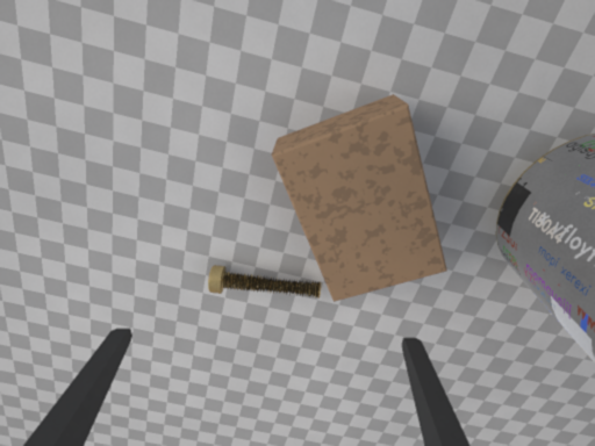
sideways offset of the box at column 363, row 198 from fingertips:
right by 32 mm
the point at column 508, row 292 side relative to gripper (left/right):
right
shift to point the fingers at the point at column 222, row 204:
left by 22 mm, up by 24 mm
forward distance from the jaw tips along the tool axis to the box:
25 mm
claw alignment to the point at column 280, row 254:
right by 2 mm, up by 0 mm
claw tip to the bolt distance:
39 mm
